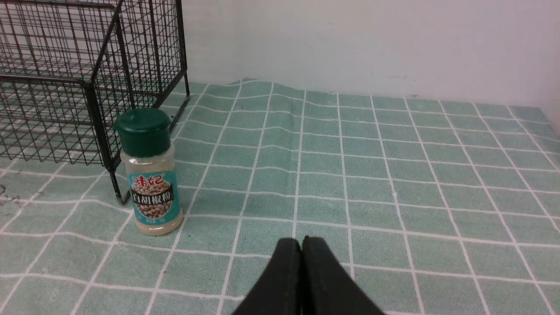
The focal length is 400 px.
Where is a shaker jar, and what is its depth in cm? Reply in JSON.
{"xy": [149, 172], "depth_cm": 30.1}
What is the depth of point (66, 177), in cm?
39.5
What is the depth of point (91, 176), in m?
0.399
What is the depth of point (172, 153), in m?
0.315
